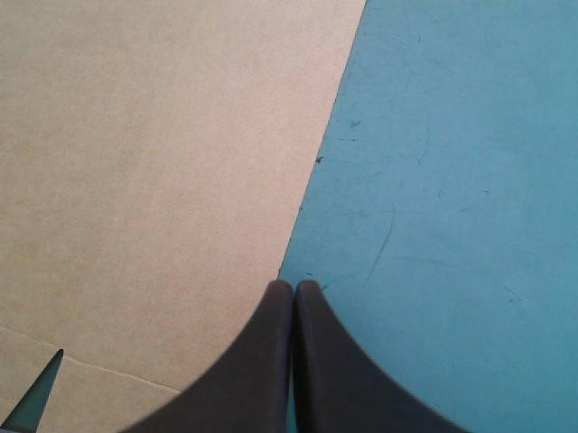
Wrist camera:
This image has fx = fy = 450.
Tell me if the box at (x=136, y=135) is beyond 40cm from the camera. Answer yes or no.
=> No.
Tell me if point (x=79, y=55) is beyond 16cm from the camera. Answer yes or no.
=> Yes.
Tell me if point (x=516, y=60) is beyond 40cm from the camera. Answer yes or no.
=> No.
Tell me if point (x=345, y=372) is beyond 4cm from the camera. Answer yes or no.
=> Yes.
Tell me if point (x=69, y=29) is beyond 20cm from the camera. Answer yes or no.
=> Yes.
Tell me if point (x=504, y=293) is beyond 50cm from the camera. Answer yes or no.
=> No.
